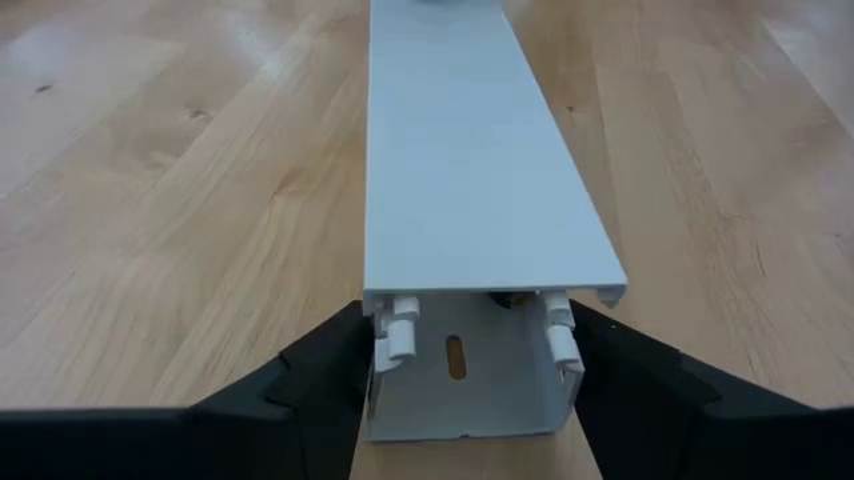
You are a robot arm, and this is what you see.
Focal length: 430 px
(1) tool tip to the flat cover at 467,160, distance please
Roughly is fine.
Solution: 0.04 m
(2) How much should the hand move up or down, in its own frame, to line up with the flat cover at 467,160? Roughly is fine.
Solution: up: 0.04 m
